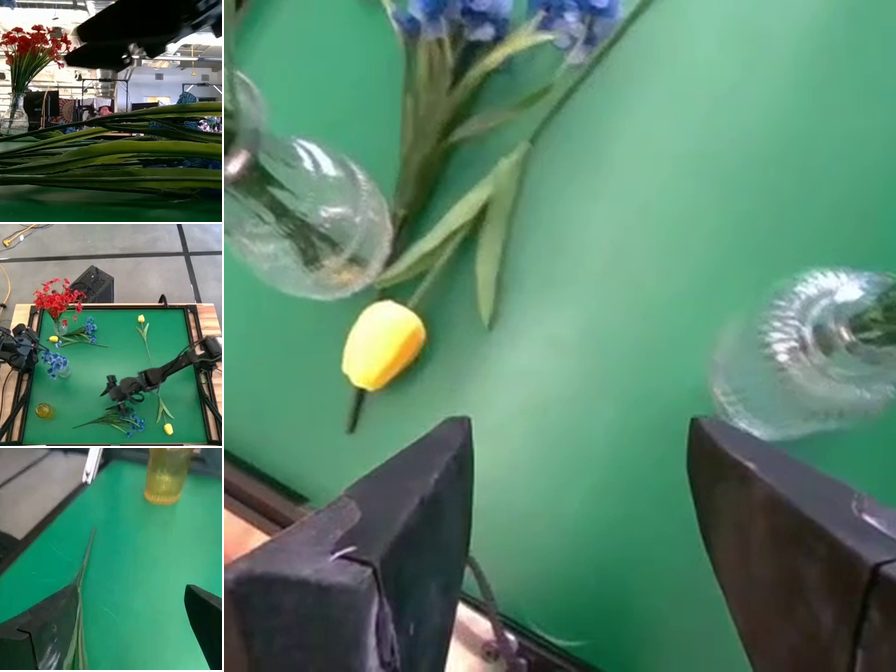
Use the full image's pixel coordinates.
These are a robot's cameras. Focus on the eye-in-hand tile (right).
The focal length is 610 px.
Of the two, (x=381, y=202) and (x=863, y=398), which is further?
(x=381, y=202)

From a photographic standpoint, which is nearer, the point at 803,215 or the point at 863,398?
the point at 863,398

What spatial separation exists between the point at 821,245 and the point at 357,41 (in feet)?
0.958

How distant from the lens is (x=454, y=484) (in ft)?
0.276

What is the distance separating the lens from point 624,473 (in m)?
0.303

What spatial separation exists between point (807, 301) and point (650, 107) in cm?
17.8

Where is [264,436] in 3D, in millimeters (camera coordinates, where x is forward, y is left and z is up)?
(313, 158, -53)

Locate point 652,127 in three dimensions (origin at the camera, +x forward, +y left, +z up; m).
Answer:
(0.339, -0.051, 0.115)

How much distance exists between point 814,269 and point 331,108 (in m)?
0.286

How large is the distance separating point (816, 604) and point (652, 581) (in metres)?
0.242

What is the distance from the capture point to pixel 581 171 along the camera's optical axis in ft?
1.102

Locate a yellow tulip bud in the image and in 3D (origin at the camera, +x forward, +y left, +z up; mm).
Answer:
(381,346), at (293, 88, -5)

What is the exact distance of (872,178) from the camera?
32.8 centimetres

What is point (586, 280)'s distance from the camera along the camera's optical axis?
12.73 inches

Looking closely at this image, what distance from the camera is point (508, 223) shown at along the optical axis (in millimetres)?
331

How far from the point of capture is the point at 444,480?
8.0cm

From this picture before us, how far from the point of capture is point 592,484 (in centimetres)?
30.2

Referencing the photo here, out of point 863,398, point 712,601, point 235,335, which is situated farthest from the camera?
point 235,335
